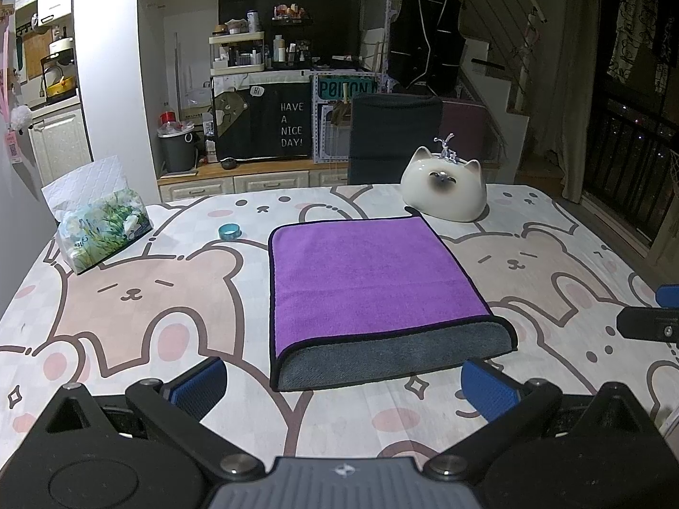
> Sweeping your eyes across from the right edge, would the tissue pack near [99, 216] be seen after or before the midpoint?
After.
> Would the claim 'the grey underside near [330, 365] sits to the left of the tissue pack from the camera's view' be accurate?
No.
